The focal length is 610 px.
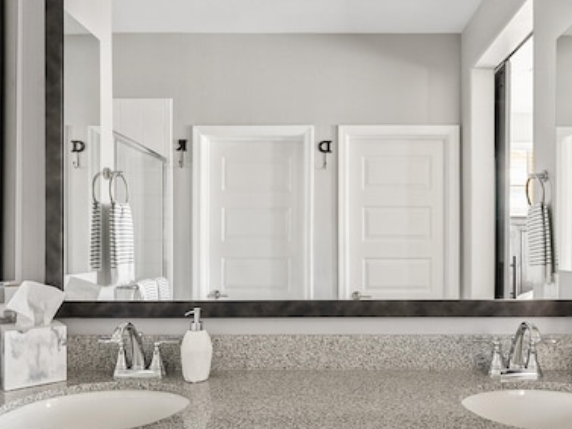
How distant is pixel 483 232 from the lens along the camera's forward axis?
5.66ft

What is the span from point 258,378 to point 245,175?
0.58 metres

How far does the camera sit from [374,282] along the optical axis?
1737 mm

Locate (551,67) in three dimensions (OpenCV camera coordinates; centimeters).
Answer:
(78, -43, 175)

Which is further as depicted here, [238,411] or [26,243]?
[26,243]

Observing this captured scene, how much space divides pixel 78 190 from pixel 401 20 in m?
1.07

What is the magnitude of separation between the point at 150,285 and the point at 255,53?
744mm

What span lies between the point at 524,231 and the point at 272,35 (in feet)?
3.05

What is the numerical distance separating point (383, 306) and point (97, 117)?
1.00 meters

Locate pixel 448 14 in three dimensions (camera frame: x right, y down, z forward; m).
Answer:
(0.47, -0.58, 1.76)

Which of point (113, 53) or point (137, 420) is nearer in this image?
point (137, 420)

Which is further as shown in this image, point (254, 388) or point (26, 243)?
point (26, 243)

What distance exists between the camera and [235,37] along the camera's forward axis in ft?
5.97

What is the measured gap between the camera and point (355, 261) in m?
1.74

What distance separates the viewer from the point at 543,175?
5.69ft

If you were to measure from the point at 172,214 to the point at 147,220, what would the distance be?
0.07m

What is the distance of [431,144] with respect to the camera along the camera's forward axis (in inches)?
68.8

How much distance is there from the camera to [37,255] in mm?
1835

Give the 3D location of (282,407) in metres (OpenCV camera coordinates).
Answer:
(-0.01, 0.43, 1.33)

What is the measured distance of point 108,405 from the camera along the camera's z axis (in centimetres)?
154

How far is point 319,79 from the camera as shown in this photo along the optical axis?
1.79m
